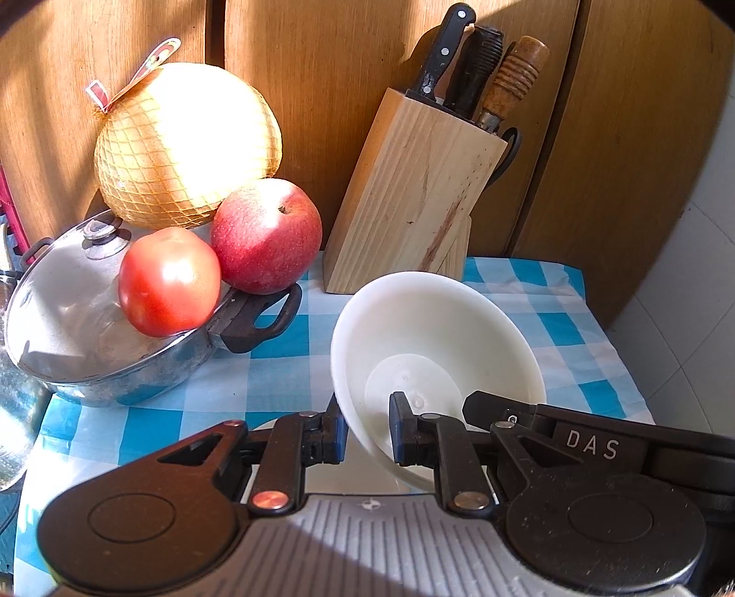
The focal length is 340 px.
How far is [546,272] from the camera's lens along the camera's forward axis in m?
0.464

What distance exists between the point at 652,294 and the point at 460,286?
0.635 meters

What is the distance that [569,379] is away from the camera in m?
0.329

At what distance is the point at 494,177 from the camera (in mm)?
305

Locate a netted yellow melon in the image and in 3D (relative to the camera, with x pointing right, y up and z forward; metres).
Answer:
(185, 142), at (-0.120, 0.115, 0.178)

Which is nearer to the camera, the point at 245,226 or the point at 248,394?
the point at 245,226

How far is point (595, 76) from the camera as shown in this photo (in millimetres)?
265

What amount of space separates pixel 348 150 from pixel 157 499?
1.169 ft

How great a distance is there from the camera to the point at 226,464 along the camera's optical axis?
2.90 inches

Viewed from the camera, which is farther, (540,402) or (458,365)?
(458,365)

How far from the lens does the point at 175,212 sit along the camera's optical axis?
0.689 feet

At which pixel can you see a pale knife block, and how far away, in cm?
[413,197], 30.4 cm

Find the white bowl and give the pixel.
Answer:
(437,335)

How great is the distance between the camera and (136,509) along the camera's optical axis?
0.158 ft

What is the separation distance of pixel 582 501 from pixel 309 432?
80mm

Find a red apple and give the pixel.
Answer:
[266, 235]

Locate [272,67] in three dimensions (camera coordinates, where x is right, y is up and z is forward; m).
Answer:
(-0.094, 0.242, 0.254)

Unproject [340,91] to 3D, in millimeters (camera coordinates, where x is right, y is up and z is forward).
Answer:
(-30, 226, 285)

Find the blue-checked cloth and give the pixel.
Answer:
(271, 367)

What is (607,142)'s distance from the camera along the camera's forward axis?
13.05 inches

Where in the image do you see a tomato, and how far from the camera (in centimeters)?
(169, 281), 16.6 centimeters

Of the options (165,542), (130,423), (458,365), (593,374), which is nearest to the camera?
(165,542)

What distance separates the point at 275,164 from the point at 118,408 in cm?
25.9
